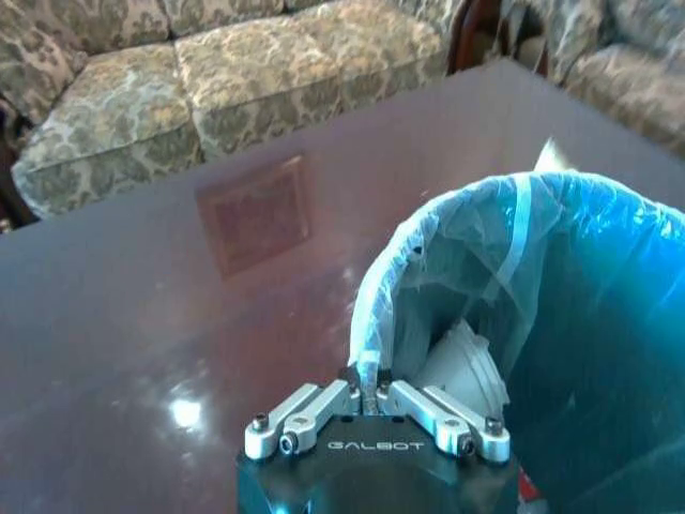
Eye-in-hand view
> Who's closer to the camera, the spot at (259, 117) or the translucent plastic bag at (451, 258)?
translucent plastic bag at (451, 258)
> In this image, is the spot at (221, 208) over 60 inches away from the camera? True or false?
False.
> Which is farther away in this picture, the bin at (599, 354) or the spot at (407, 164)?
spot at (407, 164)
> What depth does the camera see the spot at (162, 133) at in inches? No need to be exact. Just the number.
45
